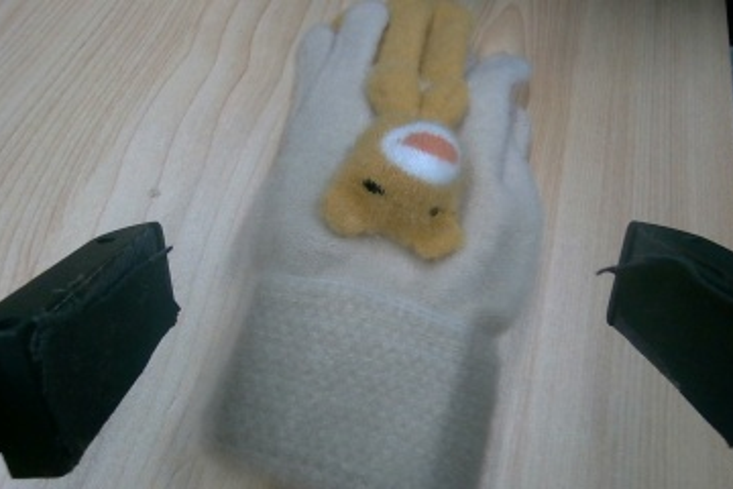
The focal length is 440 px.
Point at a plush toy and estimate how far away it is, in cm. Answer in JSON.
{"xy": [391, 196], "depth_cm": 11.4}
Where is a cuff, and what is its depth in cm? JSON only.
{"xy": [359, 394], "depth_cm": 10.3}
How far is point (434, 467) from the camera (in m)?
0.102
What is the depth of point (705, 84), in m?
0.223
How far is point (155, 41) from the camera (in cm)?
19.8
